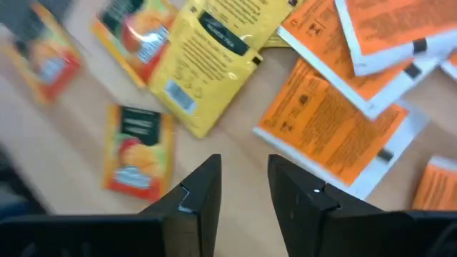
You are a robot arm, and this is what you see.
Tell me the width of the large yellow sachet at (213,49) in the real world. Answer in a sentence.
It measures about 63mm.
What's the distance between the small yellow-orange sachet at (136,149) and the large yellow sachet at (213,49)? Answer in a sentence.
My estimate is 104mm.
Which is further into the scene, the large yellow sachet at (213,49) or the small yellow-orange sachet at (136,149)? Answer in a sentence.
That would be the small yellow-orange sachet.
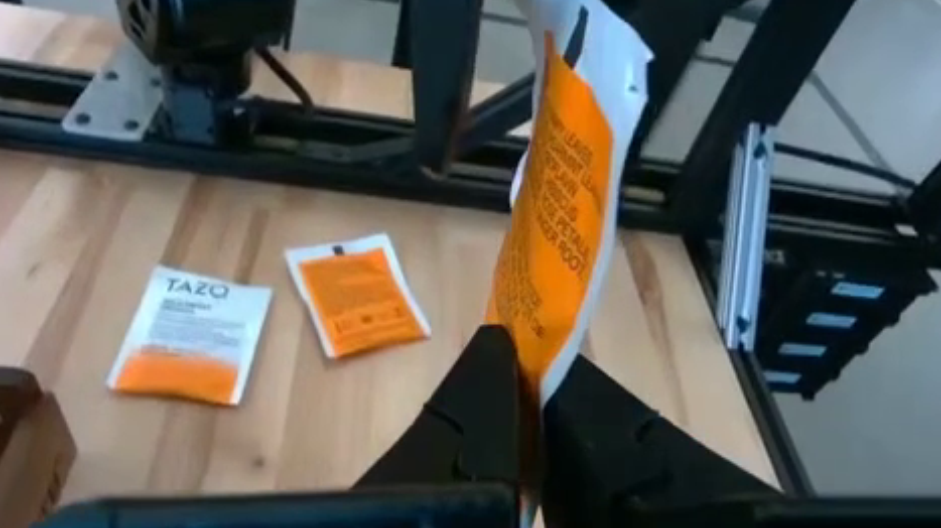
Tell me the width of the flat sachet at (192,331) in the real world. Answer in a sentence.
It measures about 67mm.
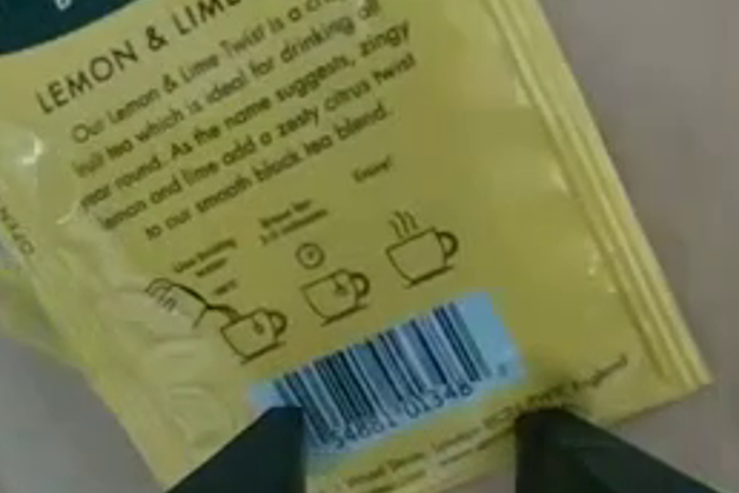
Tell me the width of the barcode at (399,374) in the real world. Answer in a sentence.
It measures about 11mm.
